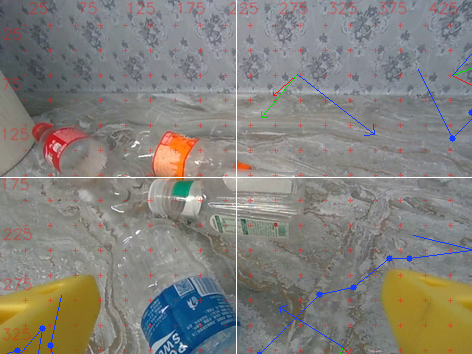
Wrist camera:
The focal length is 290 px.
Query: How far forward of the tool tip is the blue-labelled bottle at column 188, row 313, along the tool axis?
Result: roughly 6.5 cm
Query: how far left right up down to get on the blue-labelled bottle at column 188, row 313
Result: 3.3 cm left, then 9.2 cm down
